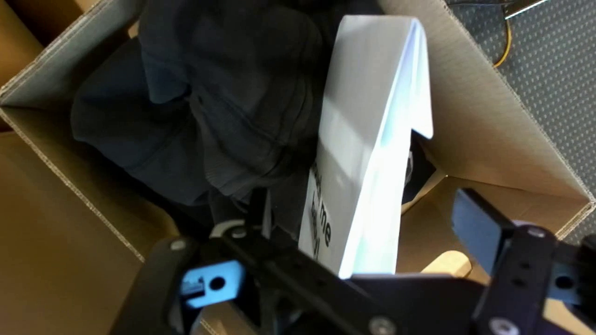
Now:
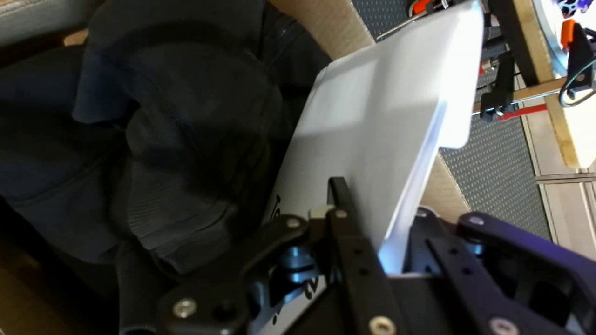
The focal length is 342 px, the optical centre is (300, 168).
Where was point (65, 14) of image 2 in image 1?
[121, 13]
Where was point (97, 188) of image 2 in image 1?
[181, 152]
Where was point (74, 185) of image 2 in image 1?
[164, 152]
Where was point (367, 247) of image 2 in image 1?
on the gripper
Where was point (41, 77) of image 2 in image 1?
[118, 72]
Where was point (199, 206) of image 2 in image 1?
[257, 158]
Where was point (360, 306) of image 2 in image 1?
on the gripper
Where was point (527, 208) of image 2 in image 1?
out of view
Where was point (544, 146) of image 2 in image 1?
out of view
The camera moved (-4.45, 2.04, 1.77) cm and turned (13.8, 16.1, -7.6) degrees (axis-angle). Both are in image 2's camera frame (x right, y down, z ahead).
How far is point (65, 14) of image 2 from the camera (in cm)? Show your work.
Match in image 1: (121, 13)
Lens distortion: small
Without the rotation = (121, 13) rotated by (-13.8, -16.1, 7.6) degrees = (21, 54)
Shift in x = 21 - 65 = -44 px
Pixels from centre = 21 - 300 = -279 px
Depth = (focal length * move right - pixels from centre * move ahead) / shift = (342 * (-4.45) - (-279) * 1.77) / (-44) = (-1521.9 - (-493.83)) / (-44) = -1028.07 / (-44) = 23.4 cm
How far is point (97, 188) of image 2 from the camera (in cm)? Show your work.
Match in image 1: (181, 152)
Lens distortion: small
Without the rotation = (181, 152) rotated by (-13.8, -16.1, 7.6) degrees = (53, 214)
Shift in x = 53 - 97 = -44 px
Pixels from centre = 53 - 300 = -247 px
Depth = (focal length * move right - pixels from centre * move ahead) / shift = (342 * (-4.45) - (-247) * 1.77) / (-44) = (-1521.9 - (-437.19)) / (-44) = -1084.71 / (-44) = 24.7 cm
